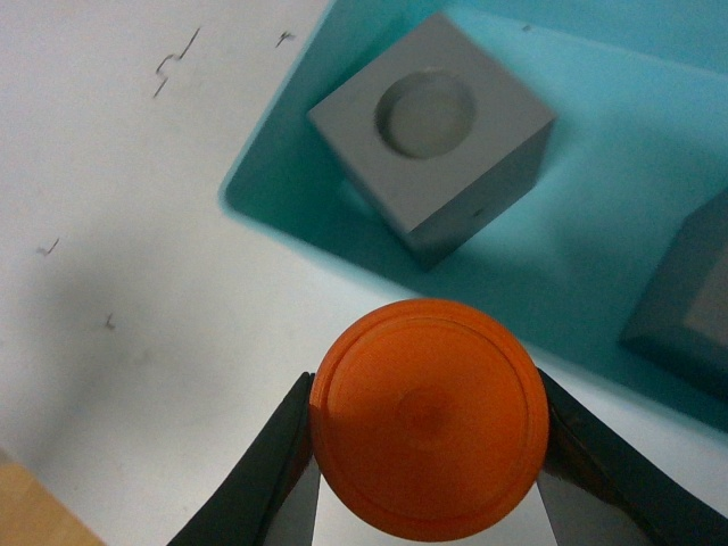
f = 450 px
**Question:** I'd like to know the distance between point <47, 185> and point <501, 355>. Measure in cm. Leave out the unit.
**Answer:** 41.4

**Question:** What's the range from the camera to point <80, 67>? Measure in cm. Leave out the unit.
**Answer:** 39.8

**Question:** Estimate how far from the lens point <501, 355> is. Measure in cm. Leave out the unit.
**Answer:** 8.8

**Question:** From the camera, how far is point <432, 254>? Measure in cm. Leave out the unit.
**Answer:** 26.2

